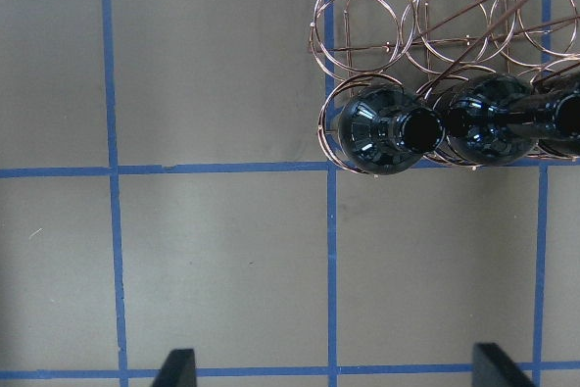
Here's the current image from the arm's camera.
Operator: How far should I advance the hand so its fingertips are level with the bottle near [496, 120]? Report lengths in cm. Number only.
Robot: 16.7
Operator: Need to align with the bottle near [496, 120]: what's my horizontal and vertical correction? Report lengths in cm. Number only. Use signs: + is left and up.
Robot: (-12.8, 9.1)
